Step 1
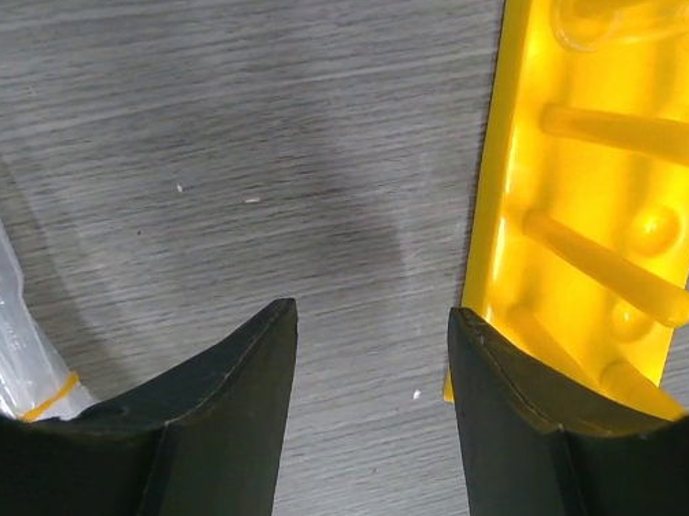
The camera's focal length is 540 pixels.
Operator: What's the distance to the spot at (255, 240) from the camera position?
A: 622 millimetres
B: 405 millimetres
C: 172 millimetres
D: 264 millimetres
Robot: C
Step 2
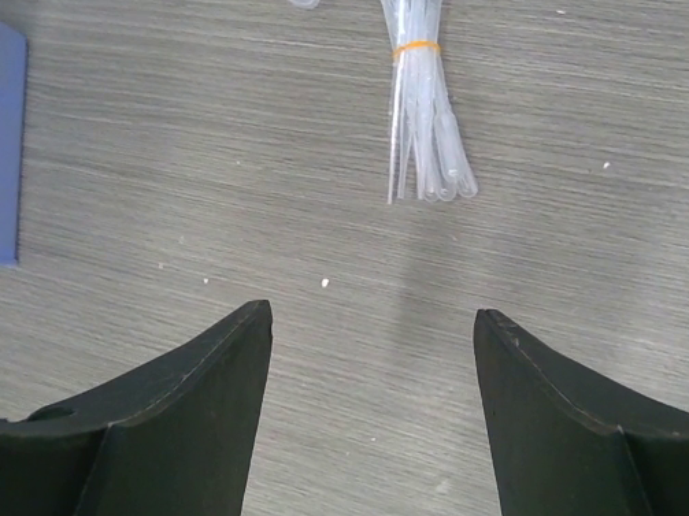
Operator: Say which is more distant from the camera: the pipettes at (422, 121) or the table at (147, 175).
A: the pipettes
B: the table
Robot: B
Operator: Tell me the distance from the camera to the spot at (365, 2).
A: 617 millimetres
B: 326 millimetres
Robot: B
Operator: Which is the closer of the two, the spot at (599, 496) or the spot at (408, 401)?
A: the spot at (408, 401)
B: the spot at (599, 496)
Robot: B
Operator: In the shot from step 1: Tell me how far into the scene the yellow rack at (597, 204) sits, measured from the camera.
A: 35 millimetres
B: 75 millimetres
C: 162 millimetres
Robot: C
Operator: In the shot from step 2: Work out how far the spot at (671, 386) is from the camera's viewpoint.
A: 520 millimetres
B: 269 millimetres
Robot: B
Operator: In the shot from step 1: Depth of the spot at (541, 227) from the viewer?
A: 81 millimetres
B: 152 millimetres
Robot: B
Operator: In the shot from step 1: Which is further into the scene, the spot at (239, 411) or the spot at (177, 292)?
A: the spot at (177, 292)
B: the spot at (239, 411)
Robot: A
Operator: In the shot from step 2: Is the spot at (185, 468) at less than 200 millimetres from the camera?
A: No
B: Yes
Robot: B
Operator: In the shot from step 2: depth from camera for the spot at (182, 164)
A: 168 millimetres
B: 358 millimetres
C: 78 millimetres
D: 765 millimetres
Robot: B
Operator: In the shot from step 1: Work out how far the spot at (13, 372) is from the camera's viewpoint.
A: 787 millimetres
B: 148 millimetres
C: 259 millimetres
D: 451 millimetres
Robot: B
